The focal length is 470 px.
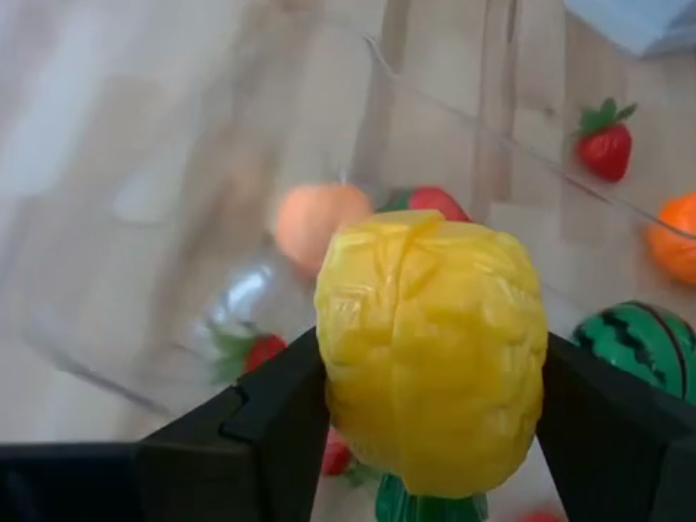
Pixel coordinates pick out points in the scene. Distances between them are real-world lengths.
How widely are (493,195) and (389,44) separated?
0.448 ft

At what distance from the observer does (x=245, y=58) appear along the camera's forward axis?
333 mm

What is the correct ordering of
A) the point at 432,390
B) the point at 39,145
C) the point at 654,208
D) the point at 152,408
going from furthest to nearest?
the point at 39,145, the point at 654,208, the point at 152,408, the point at 432,390

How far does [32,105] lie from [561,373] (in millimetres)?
367

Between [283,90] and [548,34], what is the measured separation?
0.644 ft

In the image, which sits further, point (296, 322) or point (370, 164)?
point (370, 164)

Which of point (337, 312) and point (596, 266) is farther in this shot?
point (596, 266)

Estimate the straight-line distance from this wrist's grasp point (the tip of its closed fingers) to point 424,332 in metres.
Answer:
0.031

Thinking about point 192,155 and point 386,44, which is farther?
point 386,44

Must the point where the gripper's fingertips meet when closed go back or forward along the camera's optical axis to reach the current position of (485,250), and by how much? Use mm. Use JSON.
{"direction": "back", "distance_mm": 23}

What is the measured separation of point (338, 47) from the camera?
33.3 cm

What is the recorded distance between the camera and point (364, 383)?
84 millimetres

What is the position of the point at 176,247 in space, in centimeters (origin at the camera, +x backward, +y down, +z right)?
(-28.4, -0.8, -10.0)

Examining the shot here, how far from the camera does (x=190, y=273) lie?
10.95 inches

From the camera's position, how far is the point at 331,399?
0.090 metres

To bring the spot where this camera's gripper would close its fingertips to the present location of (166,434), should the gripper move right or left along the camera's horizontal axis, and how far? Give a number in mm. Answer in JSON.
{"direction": "left", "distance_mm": 42}

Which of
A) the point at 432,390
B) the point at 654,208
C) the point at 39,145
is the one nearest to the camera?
the point at 432,390

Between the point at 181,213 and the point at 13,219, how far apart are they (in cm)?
10.0

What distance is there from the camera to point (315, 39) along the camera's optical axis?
0.336 metres

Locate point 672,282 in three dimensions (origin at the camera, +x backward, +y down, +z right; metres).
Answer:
(-0.261, 0.012, 0.191)

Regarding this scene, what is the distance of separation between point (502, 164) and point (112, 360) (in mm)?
256

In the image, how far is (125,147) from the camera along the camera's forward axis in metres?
0.311

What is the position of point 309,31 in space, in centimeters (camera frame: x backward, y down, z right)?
(-33.9, -16.5, -2.7)

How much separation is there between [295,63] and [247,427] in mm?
312

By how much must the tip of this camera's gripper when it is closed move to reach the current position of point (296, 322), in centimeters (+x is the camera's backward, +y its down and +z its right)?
(-15.6, 1.4, -4.7)

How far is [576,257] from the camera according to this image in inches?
10.61

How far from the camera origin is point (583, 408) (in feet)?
0.245
